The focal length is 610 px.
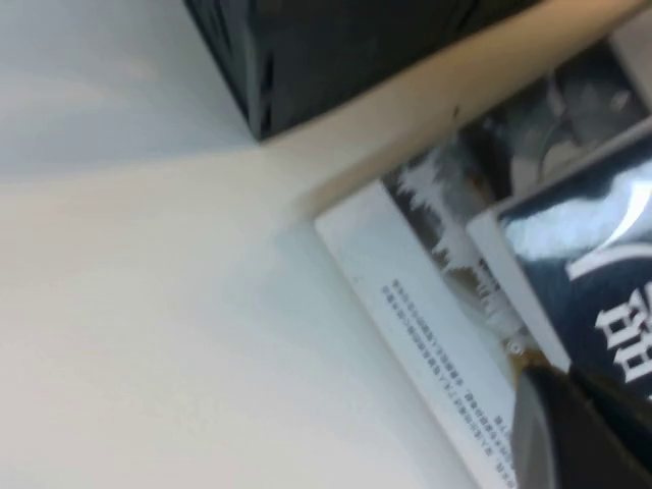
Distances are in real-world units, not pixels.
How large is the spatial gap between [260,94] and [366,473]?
0.147 meters

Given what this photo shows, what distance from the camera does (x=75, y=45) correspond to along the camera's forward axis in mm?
256

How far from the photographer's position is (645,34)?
23.9 cm

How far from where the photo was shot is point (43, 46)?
0.834ft

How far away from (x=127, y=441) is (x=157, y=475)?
0.056 ft

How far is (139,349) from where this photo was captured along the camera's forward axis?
0.243 meters

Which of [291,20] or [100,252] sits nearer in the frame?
[291,20]

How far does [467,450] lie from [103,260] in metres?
0.156

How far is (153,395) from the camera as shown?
9.46 inches

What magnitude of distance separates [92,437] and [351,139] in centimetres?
15.7

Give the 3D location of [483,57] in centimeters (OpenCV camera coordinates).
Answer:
(6.7, -8.2, 25.7)

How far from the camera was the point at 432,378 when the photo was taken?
0.218m

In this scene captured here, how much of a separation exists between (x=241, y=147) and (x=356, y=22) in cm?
9.3

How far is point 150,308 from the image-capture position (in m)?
0.245

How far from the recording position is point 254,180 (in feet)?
0.843

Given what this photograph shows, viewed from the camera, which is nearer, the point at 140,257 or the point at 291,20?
the point at 291,20

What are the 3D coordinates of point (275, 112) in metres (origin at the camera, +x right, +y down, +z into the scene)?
(-0.017, -0.050, 0.218)

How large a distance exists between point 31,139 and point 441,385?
0.187 m

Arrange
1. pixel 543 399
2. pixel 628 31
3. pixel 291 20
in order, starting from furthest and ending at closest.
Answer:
pixel 628 31 > pixel 291 20 > pixel 543 399

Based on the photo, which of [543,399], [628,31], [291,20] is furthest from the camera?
[628,31]

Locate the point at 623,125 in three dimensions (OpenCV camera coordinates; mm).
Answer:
(114, -48, 234)

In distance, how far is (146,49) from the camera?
0.259 metres

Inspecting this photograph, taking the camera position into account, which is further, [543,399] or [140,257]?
[140,257]
